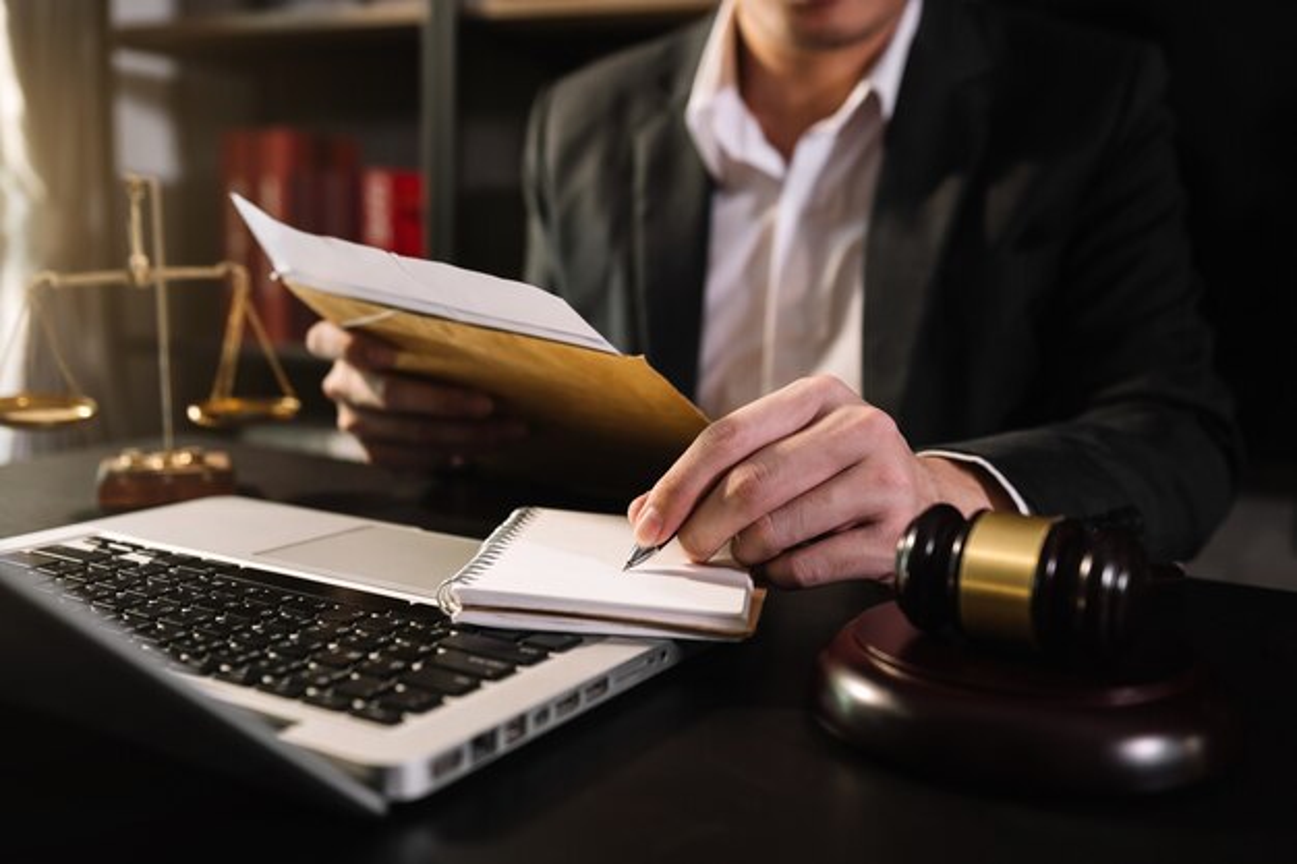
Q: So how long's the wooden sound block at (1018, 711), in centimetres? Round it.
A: I'd say 16 centimetres.
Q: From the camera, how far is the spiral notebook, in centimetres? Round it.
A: Its depth is about 82 centimetres.
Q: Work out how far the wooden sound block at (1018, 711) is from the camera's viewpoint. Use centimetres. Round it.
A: That's 69 centimetres.
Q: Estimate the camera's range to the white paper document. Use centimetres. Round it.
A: Close to 90 centimetres.
